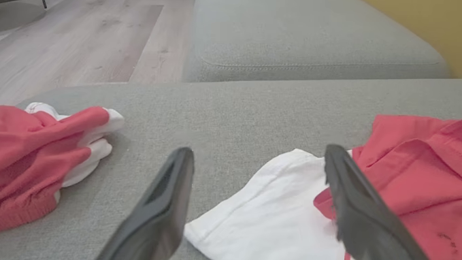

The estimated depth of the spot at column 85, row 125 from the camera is 0.31 m.
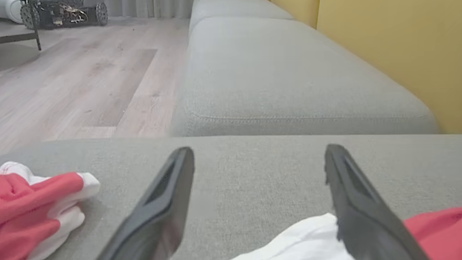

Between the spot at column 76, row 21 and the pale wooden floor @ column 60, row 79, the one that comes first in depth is the pale wooden floor @ column 60, row 79.
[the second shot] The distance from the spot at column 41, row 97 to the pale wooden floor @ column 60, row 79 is 0.26 m.
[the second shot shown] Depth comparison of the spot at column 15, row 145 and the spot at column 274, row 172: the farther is the spot at column 15, row 145.
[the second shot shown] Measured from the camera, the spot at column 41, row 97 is 1.57 m away.
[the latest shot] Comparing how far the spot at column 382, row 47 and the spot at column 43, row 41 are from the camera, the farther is the spot at column 43, row 41.
